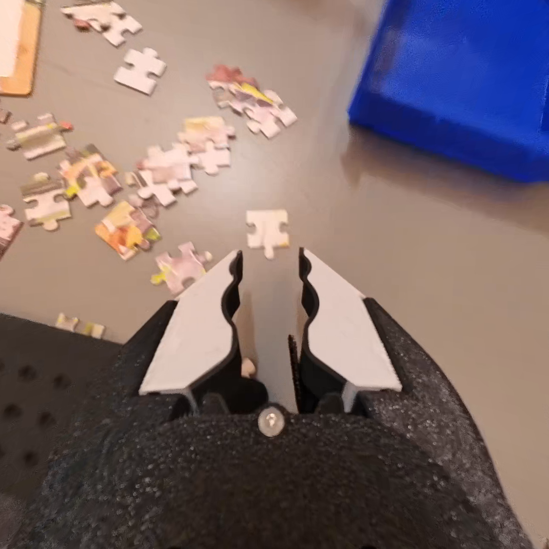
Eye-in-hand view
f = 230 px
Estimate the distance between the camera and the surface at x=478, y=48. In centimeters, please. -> 23.7 cm
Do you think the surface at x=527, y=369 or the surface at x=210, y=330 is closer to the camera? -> The surface at x=210, y=330
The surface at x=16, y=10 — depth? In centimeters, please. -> 20.2 cm
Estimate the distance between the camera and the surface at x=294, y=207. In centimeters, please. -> 19.9 cm
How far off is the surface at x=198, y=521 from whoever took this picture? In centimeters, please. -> 3.9 cm
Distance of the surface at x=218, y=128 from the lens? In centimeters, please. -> 20.1 cm
